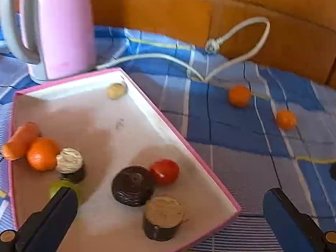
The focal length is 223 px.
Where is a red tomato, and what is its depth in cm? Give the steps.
Location: (165, 171)
Edge pixels: (153, 177), (178, 165)
Size in pixels = √((178 - 153)² + (177 - 165)²) = 28 px
Physical size ≈ 2.9 cm
Depth = focal length · physical size / size in pixels = 223 · 2.9 / 28 = 23.1 cm
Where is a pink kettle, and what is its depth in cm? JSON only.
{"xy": [52, 15], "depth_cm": 28.5}
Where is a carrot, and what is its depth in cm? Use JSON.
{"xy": [20, 141], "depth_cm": 19.9}
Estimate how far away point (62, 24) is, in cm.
30.5
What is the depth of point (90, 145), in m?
0.259
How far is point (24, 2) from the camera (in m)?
0.255
